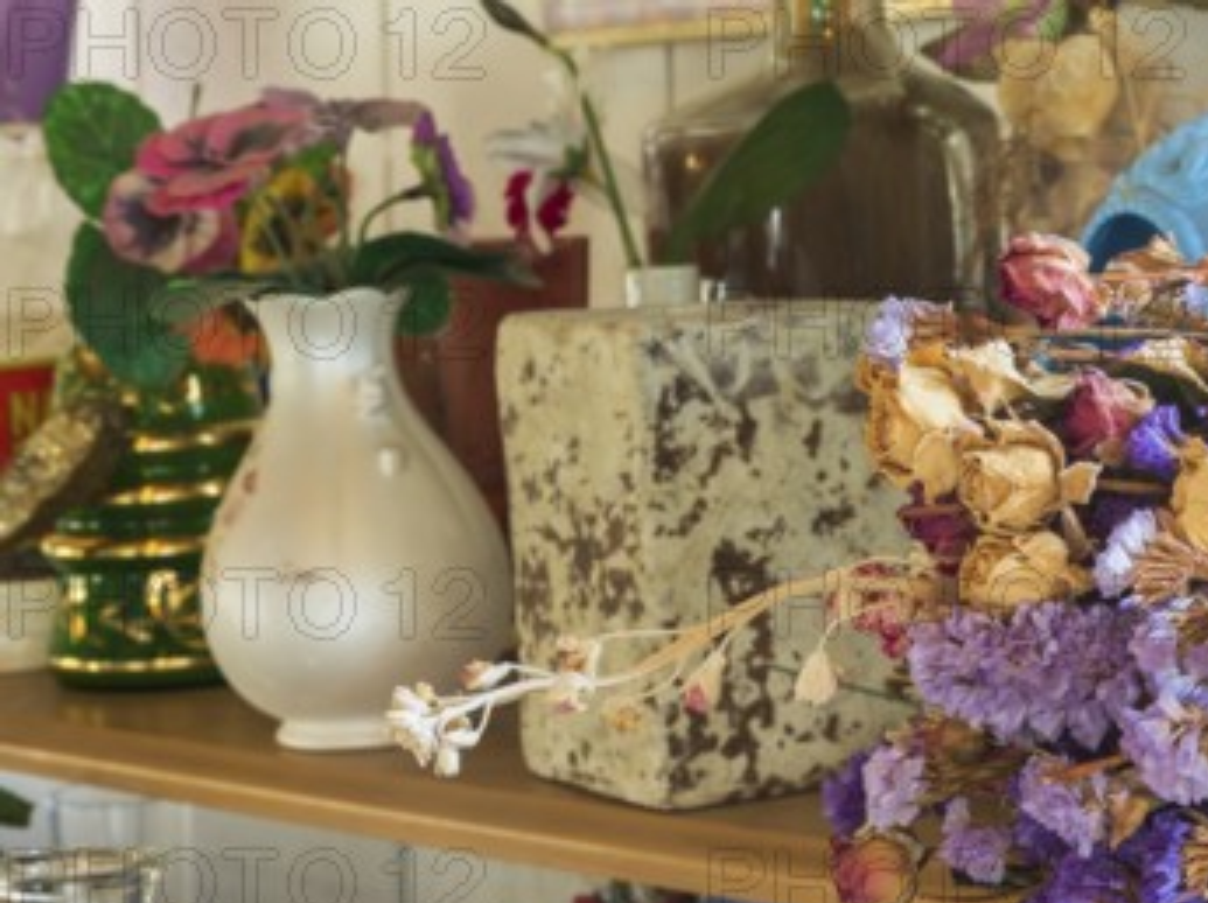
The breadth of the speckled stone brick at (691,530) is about 11.2 cm.
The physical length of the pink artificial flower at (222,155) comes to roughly 5.6 cm.
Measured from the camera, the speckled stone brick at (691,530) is 117.4 cm away.
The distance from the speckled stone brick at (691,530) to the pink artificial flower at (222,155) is 26.3 cm.
